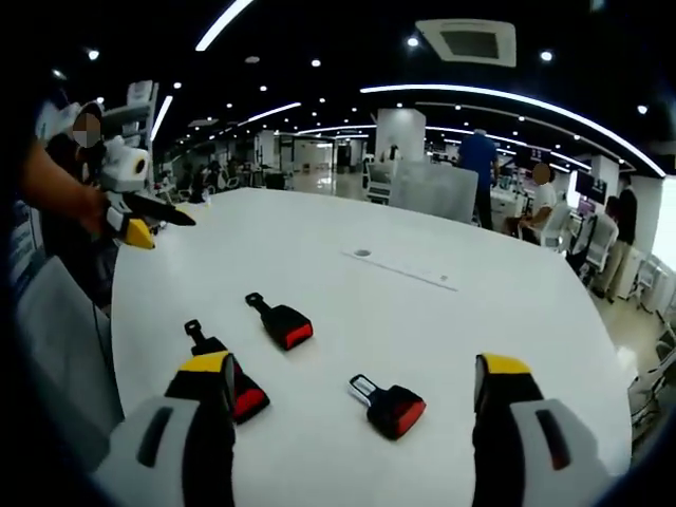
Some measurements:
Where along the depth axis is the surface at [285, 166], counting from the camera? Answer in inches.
226.8 in.
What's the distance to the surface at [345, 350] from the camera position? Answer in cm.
28.5 cm.
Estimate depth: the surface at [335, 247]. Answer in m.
0.602 m.
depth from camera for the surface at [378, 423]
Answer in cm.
17.7 cm.
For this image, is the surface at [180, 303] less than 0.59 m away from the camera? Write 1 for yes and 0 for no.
1
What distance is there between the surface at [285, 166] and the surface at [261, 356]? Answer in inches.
250.0 in.
